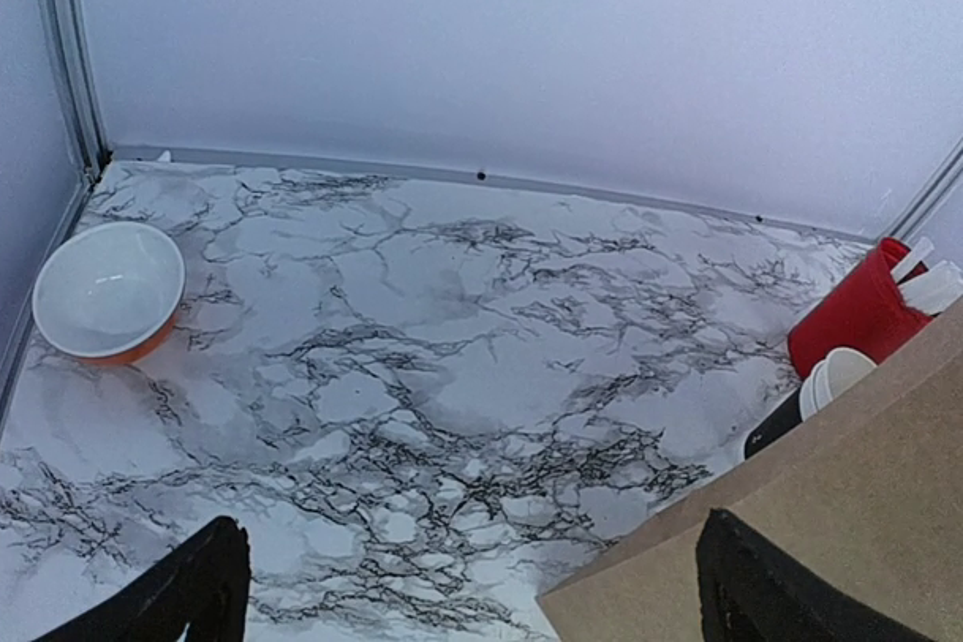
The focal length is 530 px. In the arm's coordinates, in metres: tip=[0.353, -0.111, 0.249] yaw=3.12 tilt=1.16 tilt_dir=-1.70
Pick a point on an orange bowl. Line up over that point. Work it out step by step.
Orange bowl: pixel (106, 293)
Spot straight below the gripper: (375, 620)
Offset right in the picture ~ -0.228 m
Offset up in the picture ~ 0.193 m
Picture right, in the arm's axes = (cos(yaw), sin(yaw)) = (cos(3.12), sin(3.12)) = (-1.000, 0.022)
Picture up, in the arm's axes = (-sin(yaw), cos(yaw)) = (-0.022, -1.000)
Move = offset right * picture right + offset up * picture up = -0.228 * (-1.000, 0.022) + 0.193 * (-0.022, -1.000) = (0.224, -0.198) m
Target = tip + move = (0.353, -0.111) + (0.224, -0.198) = (0.577, -0.309) m
Length of the move = sqrt(0.224**2 + (-0.198)**2) = 0.299 m
Already lined up (within 0.02 m)? 0.299 >= 0.02, so no
